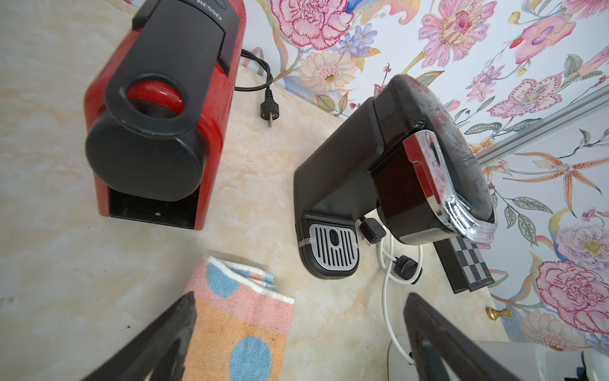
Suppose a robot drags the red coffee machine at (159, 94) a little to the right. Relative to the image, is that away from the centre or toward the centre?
toward the centre
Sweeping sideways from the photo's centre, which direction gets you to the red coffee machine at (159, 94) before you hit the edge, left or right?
left
